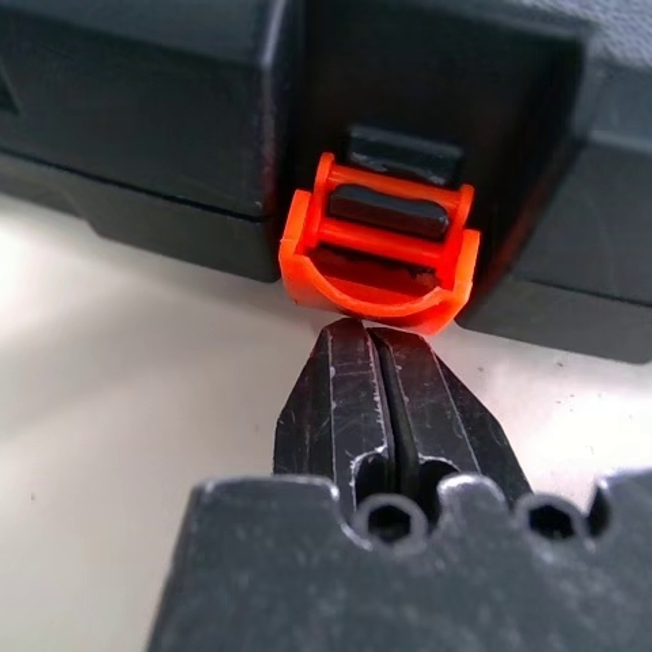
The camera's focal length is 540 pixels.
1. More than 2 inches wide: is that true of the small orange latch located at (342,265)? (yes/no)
no
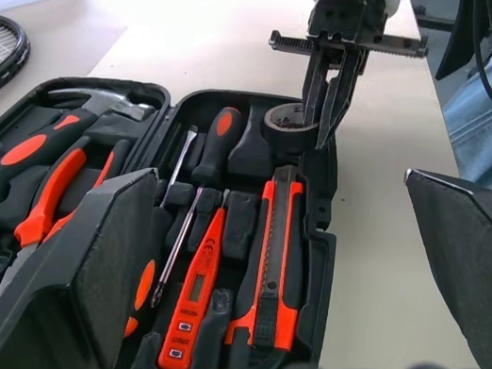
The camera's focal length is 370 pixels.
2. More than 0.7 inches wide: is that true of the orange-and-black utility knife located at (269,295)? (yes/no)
yes
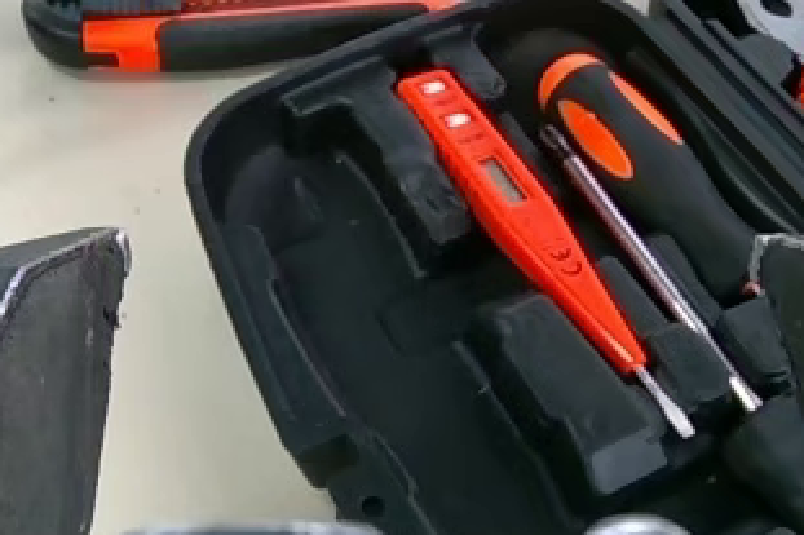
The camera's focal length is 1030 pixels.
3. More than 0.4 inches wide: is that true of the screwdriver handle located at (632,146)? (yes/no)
yes
